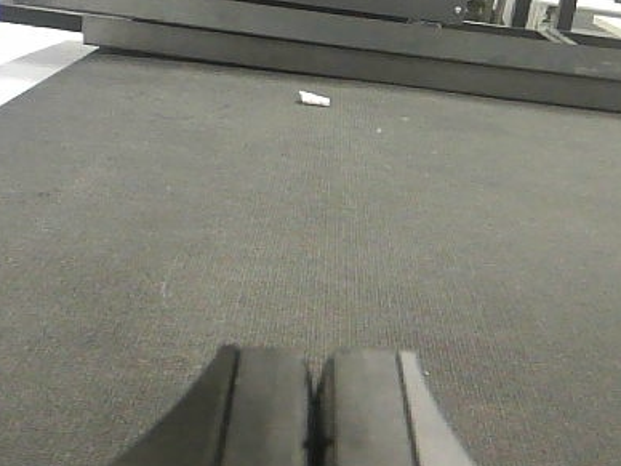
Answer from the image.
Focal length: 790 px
[request] Guess how far the small white scrap located at 314,98 is from the lens.
[reply] 86.1 cm
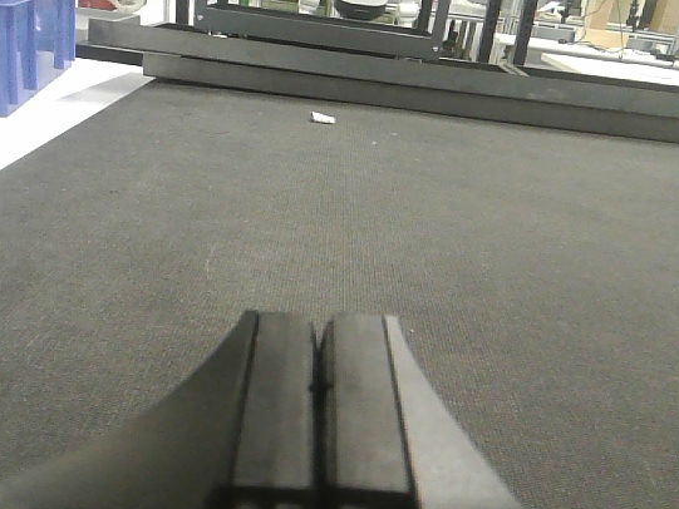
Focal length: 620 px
[request] Guess how far pixel 334,299 is from the lens.
[reply] 41.8 cm
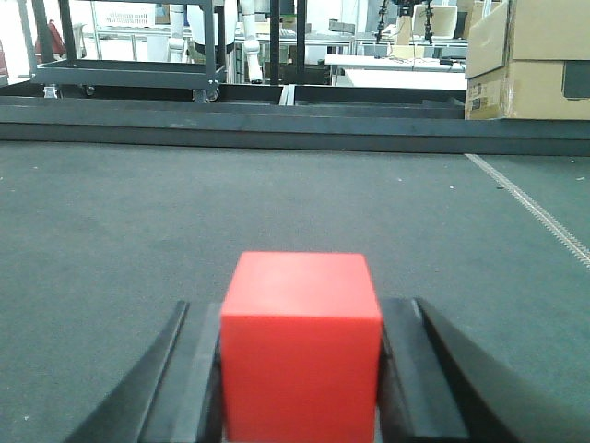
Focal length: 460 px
[request] Guess how far the magnetic block located at 302,355 is from the lens.
[reply] 9.1 cm
